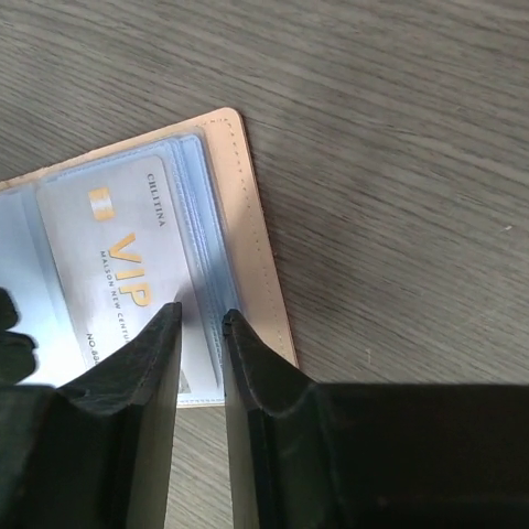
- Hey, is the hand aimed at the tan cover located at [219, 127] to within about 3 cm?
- No
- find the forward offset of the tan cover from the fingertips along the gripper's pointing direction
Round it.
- Around 4 cm
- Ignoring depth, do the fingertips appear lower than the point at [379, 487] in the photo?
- No
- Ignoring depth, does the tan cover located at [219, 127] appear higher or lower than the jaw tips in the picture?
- Higher
